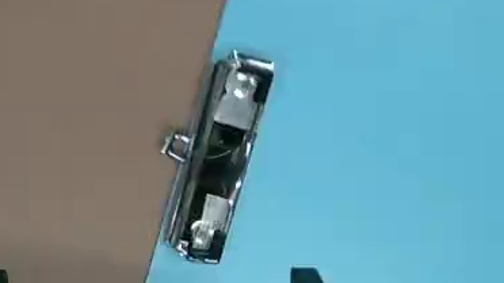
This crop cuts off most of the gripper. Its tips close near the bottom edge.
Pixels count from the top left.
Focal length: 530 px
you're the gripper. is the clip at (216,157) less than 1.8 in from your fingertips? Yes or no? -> no
